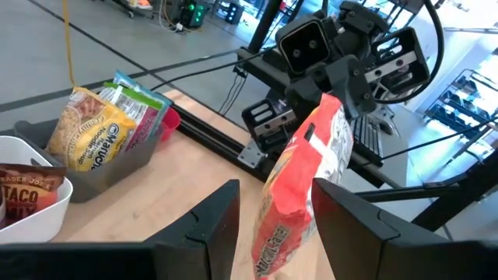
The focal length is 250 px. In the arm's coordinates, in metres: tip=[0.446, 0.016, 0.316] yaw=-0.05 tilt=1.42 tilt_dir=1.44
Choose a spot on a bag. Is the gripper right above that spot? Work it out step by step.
Bag: pixel (299, 187)
Spot straight below the gripper: (269, 193)
Error right in the picture ≈ 0.012 m
Error up in the picture ≈ 0.004 m
Picture right, in the arm's axes = (cos(yaw), sin(yaw)) = (cos(-0.05), sin(-0.05)) = (0.999, -0.050)
Picture up, in the arm's axes = (-sin(yaw), cos(yaw)) = (0.050, 0.999)
Move = error right · picture right + error up · picture up = 0.012 · (0.999, -0.050) + 0.004 · (0.050, 0.999) = (0.012, 0.003) m
Target = tip + move = (0.446, 0.016) + (0.012, 0.003) = (0.458, 0.019) m
Distance to move = √(0.012² + 0.003²) = 0.012 m
Lined up (within 0.02 m)? 0.012 < 0.02, so yes
